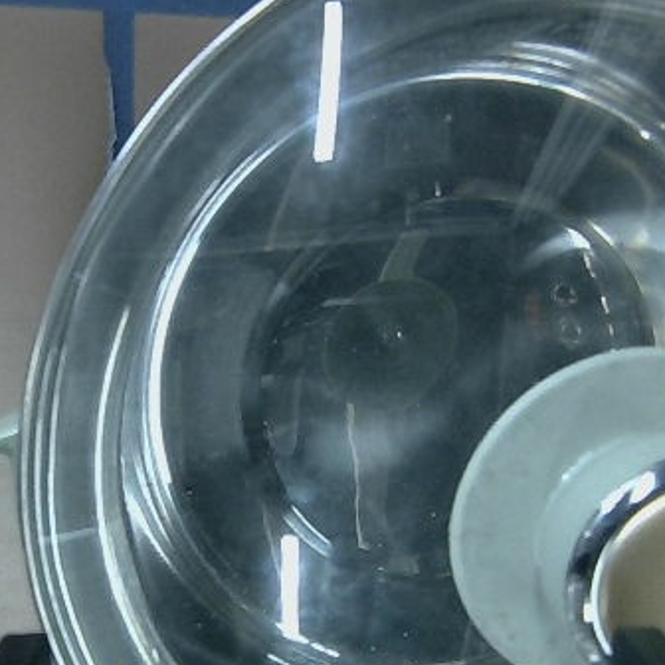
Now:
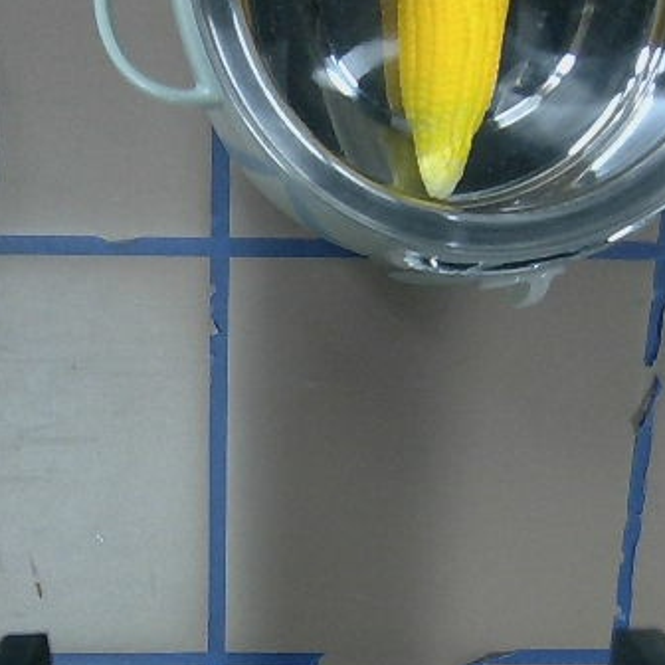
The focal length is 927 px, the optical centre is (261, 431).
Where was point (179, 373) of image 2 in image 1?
out of view
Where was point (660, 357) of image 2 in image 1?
out of view
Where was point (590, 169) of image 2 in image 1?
out of view
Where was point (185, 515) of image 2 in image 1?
out of view
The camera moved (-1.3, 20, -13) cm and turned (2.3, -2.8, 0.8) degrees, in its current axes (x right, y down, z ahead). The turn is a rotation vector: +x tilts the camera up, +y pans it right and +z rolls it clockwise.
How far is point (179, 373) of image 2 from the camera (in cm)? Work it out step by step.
Same point in image 1: out of view, so can't triangulate
Depth ≈ 50.2 cm
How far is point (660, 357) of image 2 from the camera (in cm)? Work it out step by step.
Same point in image 1: out of view, so can't triangulate
Depth ≈ 51.0 cm
